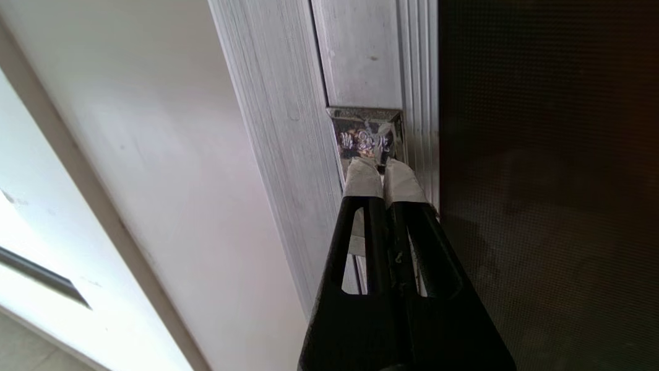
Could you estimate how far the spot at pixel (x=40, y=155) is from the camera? 74.1 cm
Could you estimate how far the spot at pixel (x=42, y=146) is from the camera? 71.5 cm
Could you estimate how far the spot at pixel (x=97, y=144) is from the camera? 67.9 cm
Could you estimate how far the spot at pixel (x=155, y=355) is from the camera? 116.7 cm
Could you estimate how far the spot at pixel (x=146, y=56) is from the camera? 48.8 cm
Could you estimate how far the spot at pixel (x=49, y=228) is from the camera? 96.2 cm
